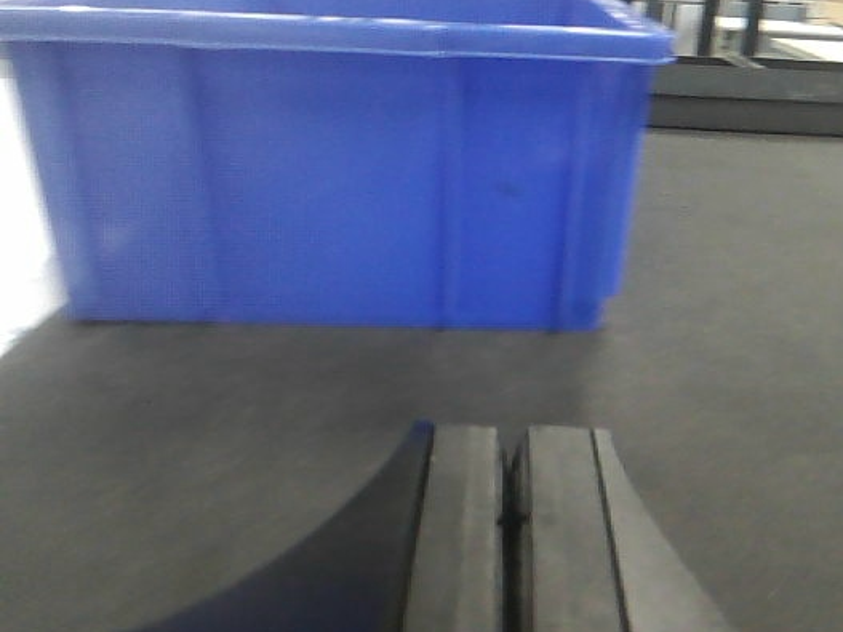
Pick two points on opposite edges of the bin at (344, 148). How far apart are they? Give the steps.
Real size ≈ 30.5 cm
Opposite edges: (32, 142), (637, 155)
Apparent size = sqrt((637 - 32)^2 + (155 - 142)^2) = 605 px
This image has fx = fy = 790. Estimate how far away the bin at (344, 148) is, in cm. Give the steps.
Distance from the camera = focal length * real size / apparent size = 790 * 30.5 / 605 = 39.8 cm
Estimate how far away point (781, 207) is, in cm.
72.4
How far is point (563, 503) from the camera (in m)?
0.100
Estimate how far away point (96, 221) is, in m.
0.415
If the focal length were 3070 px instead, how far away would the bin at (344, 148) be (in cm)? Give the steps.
Distance from the camera = focal length * real size / apparent size = 3070 * 30.5 / 605 = 154.8 cm
